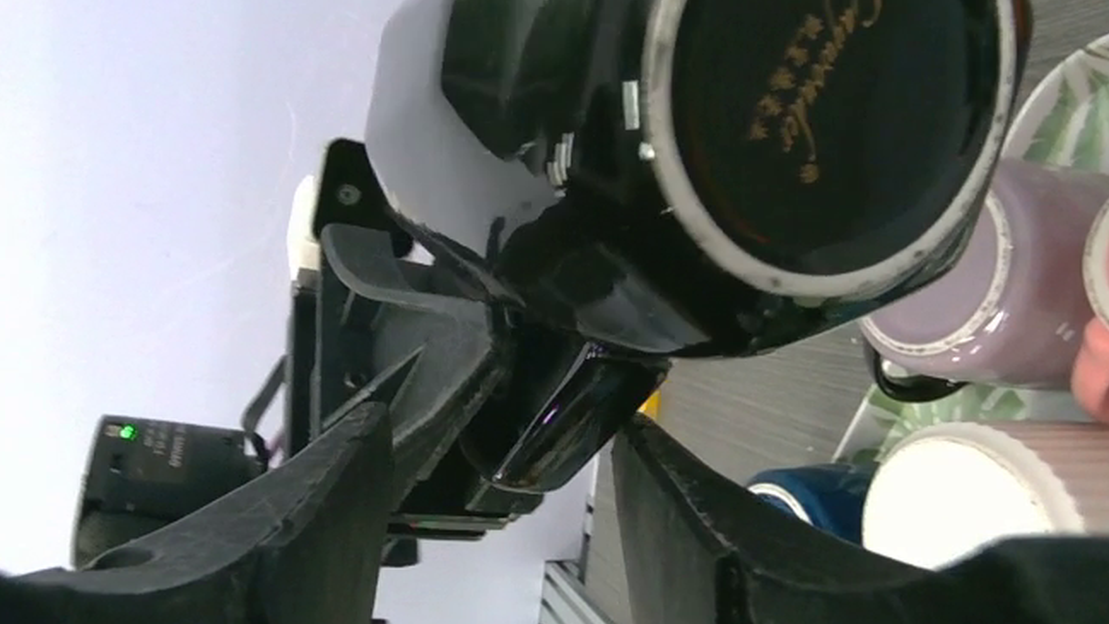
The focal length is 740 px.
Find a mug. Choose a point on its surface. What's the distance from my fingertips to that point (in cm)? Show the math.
Where the fingertips would meet: at (500, 427), depth ~ 14.9 cm
Mug: at (985, 329), depth ~ 25.0 cm
Ahead = object depth - fingertip depth = 25.0 - 14.9 = 10.1 cm
Right of the fingertips ~ 16.3 cm
Down from the fingertips ~ -2.1 cm
Straight-line distance = sqrt(ahead**2 + right**2 + down**2) = sqrt(10.1**2 + 16.3**2 + (-2.1)**2) = 19.3 cm
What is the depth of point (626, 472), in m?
0.127
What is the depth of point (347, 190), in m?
0.280
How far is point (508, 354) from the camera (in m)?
0.160
